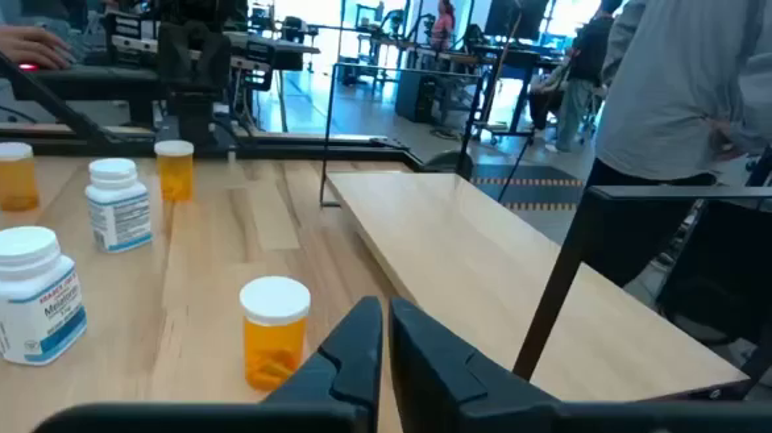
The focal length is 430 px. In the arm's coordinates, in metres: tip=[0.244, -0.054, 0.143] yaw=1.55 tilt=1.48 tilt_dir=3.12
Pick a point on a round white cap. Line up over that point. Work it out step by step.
Round white cap: at (17, 248)
Spot straight below the gripper: below the image
Gap right in the image ≈ -0.207 m
Gap up in the image ≈ 0.139 m
Image right, in the arm's axes = (cos(yaw), sin(yaw)) = (cos(1.55), sin(1.55)) = (0.021, 1.000)
Image up, in the arm's axes = (-sin(yaw), cos(yaw)) = (-1.000, 0.021)
Move = gap right × image right + gap up × image up = -0.207 × (0.021, 1.000) + 0.139 × (-1.000, 0.021) = (-0.143, -0.204) m
New position = tip + move = (0.244, -0.054) + (-0.143, -0.204) = (0.101, -0.258) m
Distance to move = √((-0.143)² + (-0.204)²) = 0.249 m
Already lined up (within 0.02 m)? 0.249 ≥ 0.02, so no
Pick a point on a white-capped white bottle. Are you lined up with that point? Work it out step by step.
White-capped white bottle: at (117, 192)
Spot straight below the gripper: below the image
Gap right in the image ≈ -0.219 m
Gap up in the image ≈ 0.285 m
Image right, in the arm's axes = (cos(yaw), sin(yaw)) = (cos(1.55), sin(1.55)) = (0.021, 1.000)
Image up, in the arm's axes = (-sin(yaw), cos(yaw)) = (-1.000, 0.021)
Move = gap right × image right + gap up × image up = -0.219 × (0.021, 1.000) + 0.285 × (-1.000, 0.021) = (-0.290, -0.213) m
New position = tip + move = (0.244, -0.054) + (-0.290, -0.213) = (-0.046, -0.267) m
Distance to move = √((-0.290)² + (-0.213)²) = 0.360 m
Lined up (within 0.02 m)? 0.360 ≥ 0.02, so no
